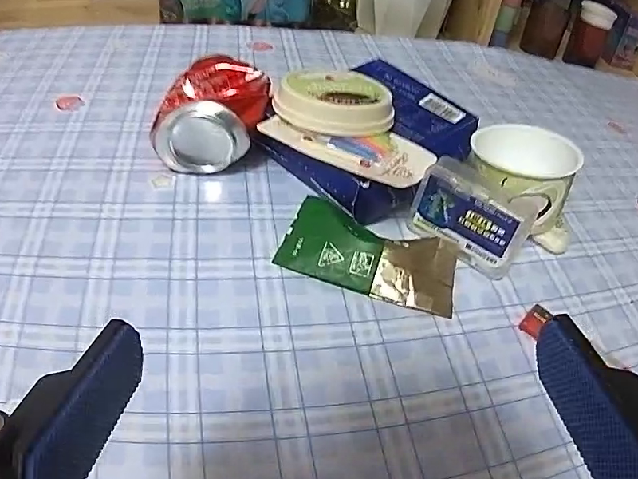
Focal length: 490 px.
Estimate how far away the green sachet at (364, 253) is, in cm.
30.9
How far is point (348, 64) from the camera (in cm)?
53.4
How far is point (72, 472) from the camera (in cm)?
6.7
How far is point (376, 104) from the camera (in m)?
0.332
